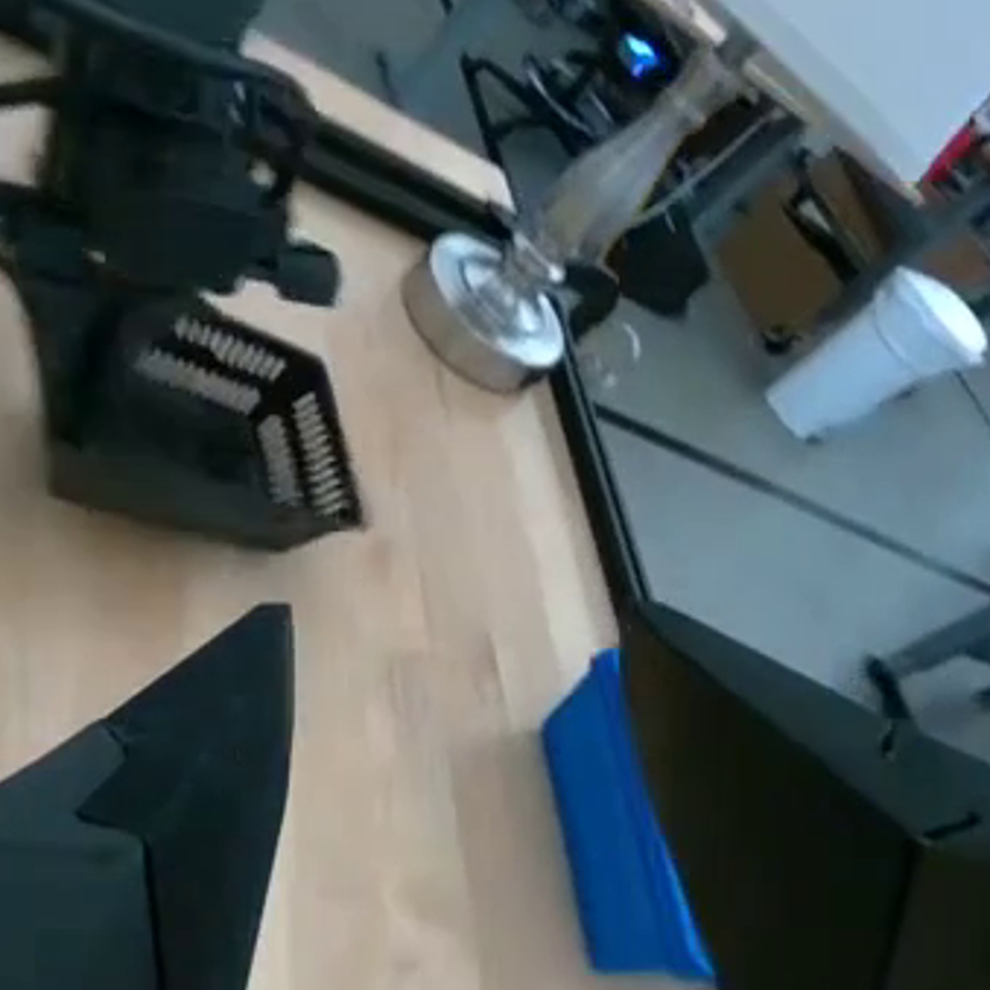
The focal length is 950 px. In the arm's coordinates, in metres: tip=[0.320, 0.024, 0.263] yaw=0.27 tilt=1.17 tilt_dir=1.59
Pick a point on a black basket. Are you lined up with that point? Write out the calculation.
Black basket: at (223, 389)
Where the gripper would land if lowered straight down: below the picture
Gap right in the picture: about 0.044 m
Gap up in the picture: about 0.303 m
Picture right, in the arm's axes = (cos(yaw), sin(yaw)) = (cos(0.27), sin(0.27)) = (0.964, 0.267)
Picture up, in the arm's axes = (-sin(yaw), cos(yaw)) = (-0.267, 0.964)
Move = gap right * picture right + gap up * picture up = 0.044 * (0.964, 0.267) + 0.303 * (-0.267, 0.964) = (-0.038, 0.304) m
Target = tip + move = (0.320, 0.024) + (-0.038, 0.304) = (0.282, 0.328) m
Distance to move = sqrt((-0.038)^2 + 0.304^2) = 0.306 m
Lined up (within 0.02 m)? 0.306 >= 0.02, so no
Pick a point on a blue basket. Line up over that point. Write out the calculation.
Blue basket: at (632, 900)
Where the gripper would land if lowered straight down: below the picture
Gap right in the picture: about 0.266 m
Gap up in the picture: about 0.086 m
Picture right, in the arm's axes = (cos(yaw), sin(yaw)) = (cos(0.27), sin(0.27)) = (0.964, 0.267)
Picture up, in the arm's axes = (-sin(yaw), cos(yaw)) = (-0.267, 0.964)
Move = gap right * picture right + gap up * picture up = 0.266 * (0.964, 0.267) + 0.086 * (-0.267, 0.964) = (0.233, 0.154) m
Target = tip + move = (0.320, 0.024) + (0.233, 0.154) = (0.553, 0.178) m
Distance to move = sqrt(0.233^2 + 0.154^2) = 0.279 m
Already lined up (within 0.02 m)? 0.279 >= 0.02, so no
